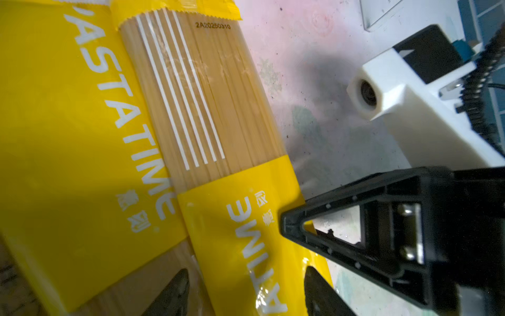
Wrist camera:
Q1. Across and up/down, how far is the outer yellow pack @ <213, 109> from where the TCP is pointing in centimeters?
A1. Left: 2.0cm / up: 7.0cm.

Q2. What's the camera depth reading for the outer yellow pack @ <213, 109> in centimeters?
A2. 11.6cm.

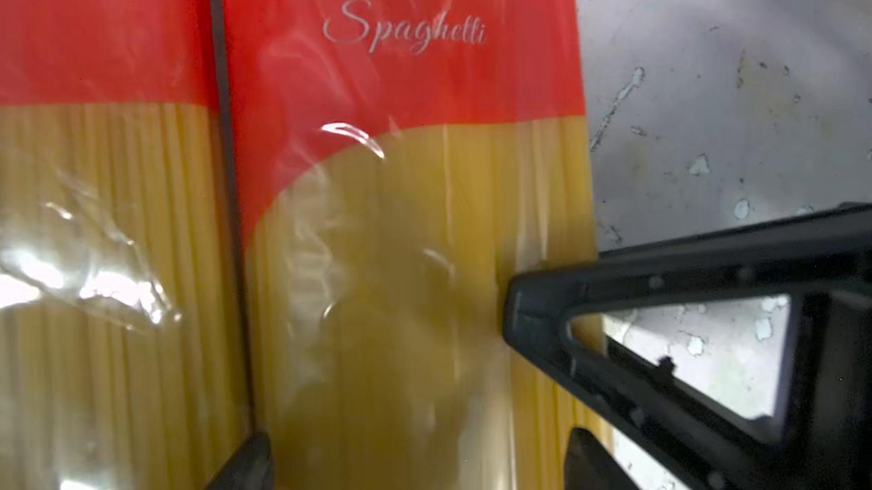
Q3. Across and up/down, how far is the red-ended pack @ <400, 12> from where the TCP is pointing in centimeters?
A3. Left: 0.2cm / up: 7.3cm.

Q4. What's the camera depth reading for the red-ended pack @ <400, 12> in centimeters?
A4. 9.7cm.

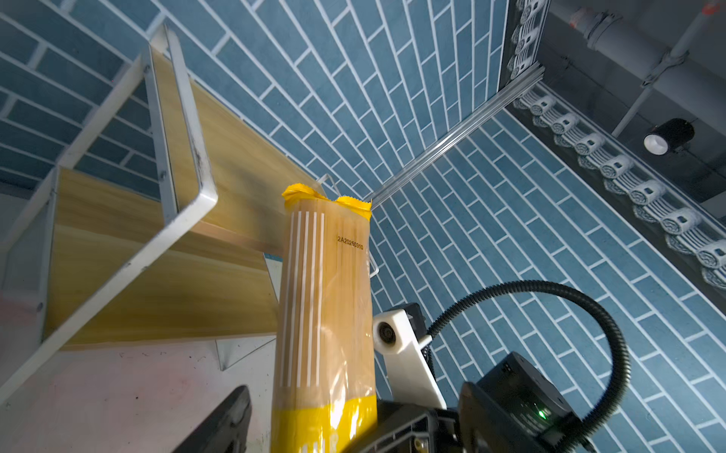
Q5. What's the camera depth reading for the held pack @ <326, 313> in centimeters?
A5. 16.9cm.

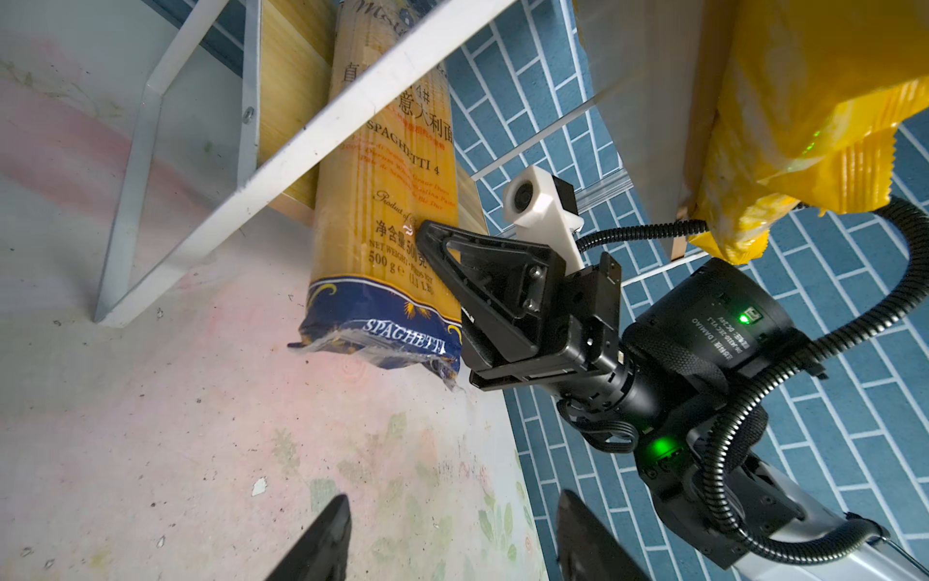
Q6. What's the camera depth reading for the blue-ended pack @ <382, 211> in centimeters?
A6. 14.4cm.

